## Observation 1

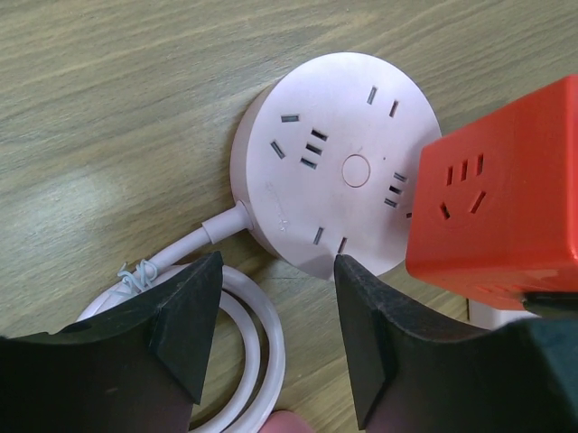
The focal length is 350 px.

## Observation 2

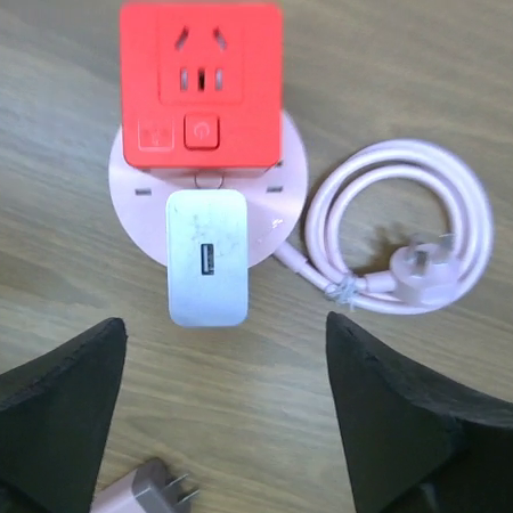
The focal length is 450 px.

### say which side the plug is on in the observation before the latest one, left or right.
Right.

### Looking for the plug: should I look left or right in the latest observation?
Right.

